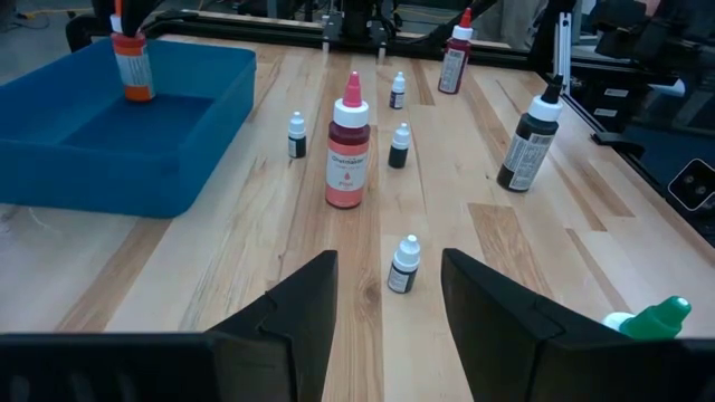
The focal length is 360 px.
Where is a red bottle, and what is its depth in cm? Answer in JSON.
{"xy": [349, 137], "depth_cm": 29.2}
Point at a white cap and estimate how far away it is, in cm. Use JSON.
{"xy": [406, 260], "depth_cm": 25.1}
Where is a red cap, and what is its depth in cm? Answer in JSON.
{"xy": [351, 98], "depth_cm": 28.3}
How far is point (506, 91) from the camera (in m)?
0.623
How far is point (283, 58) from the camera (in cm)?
63.8
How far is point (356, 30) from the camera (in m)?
0.683
